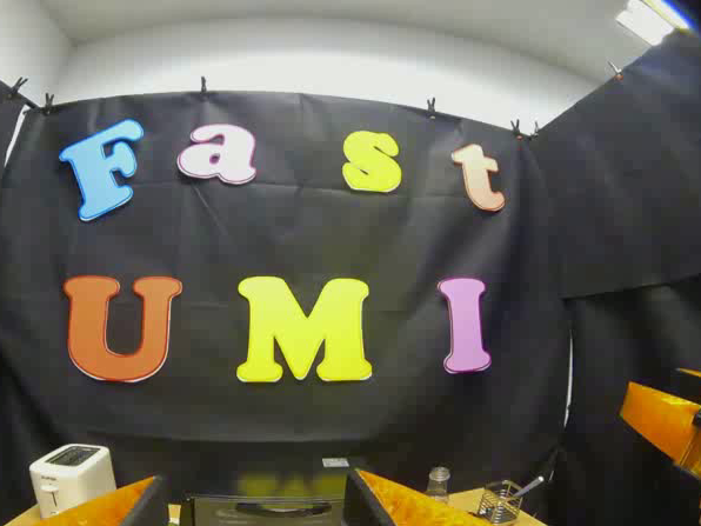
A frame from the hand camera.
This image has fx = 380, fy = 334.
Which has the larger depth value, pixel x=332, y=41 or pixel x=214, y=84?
Pixel x=332, y=41.
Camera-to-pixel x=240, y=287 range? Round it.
90 centimeters.
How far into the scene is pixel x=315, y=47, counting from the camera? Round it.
144 centimeters.
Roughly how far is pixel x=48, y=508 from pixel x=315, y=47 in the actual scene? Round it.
199 centimeters.
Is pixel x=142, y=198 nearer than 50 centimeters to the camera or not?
No.
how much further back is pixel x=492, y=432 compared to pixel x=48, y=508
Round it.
57 centimeters.
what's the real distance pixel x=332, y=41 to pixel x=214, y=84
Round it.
67 centimeters.
